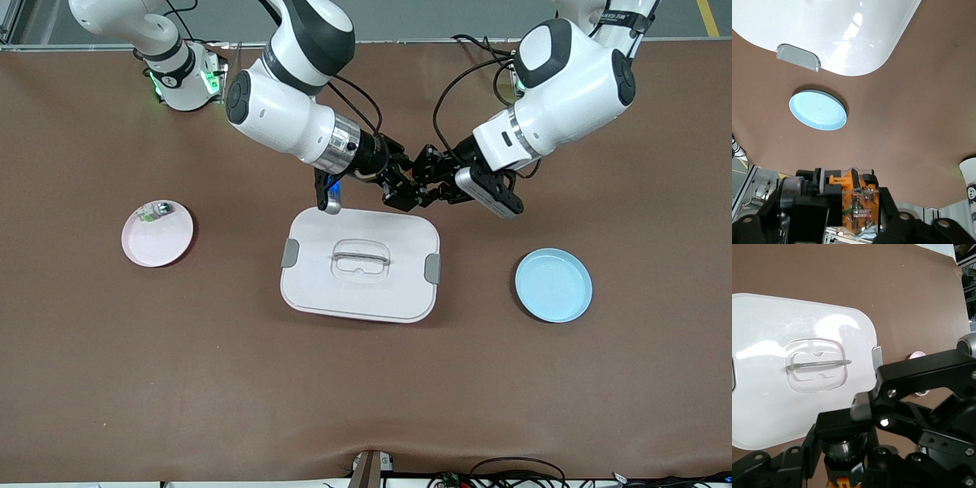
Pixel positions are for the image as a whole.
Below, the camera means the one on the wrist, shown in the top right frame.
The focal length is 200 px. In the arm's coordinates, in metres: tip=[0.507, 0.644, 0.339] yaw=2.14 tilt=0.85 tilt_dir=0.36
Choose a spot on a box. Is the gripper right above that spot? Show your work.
Box: at (833, 35)
Spot straight below the gripper: (866, 58)
Gap right in the picture ≈ -0.045 m
Gap up in the picture ≈ 0.029 m
Picture right, in the arm's axes = (cos(yaw), sin(yaw)) = (cos(2.14), sin(2.14)) = (-0.539, 0.842)
Picture up, in the arm's axes = (-sin(yaw), cos(yaw)) = (-0.842, -0.539)
Move = gap right * picture right + gap up * picture up = -0.045 * (-0.539, 0.842) + 0.029 * (-0.842, -0.539) = (0.000, -0.054) m
Target = tip + move = (0.507, 0.644) + (0.000, -0.054) = (0.507, 0.590) m
Length of the move = sqrt(0.000^2 + (-0.054)^2) = 0.054 m
Lined up (within 0.02 m)? 0.054 >= 0.02, so no
